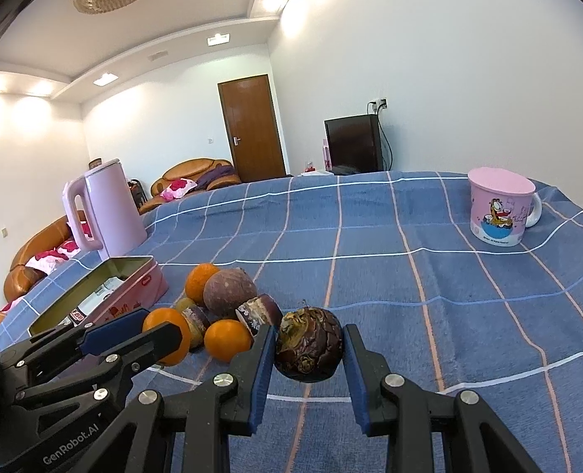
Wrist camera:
If you measured straight from the spot at [301, 154] to the spot at [150, 365] with a ruler, what would you get?
a) 102.5 inches
b) 145.6 inches
b) 145.6 inches
From this vantage point, how far off is the spot at [161, 242]?
a) 9.0 inches
b) 19.4 inches
b) 19.4 inches
From the camera's point of view, is the spot at [301, 154] more than 200 inches away?
a) No
b) Yes
a) No
Does the spot at [150, 365] fall at a range of less than 7 inches from the camera?
a) No
b) Yes
b) Yes
Find out if the spot at [156, 111] is farther than 100 inches from the camera
a) No
b) Yes
b) Yes
Give me the depth of the spot at [269, 300].
a) 12.1 inches
b) 18.7 inches
c) 7.8 inches
c) 7.8 inches
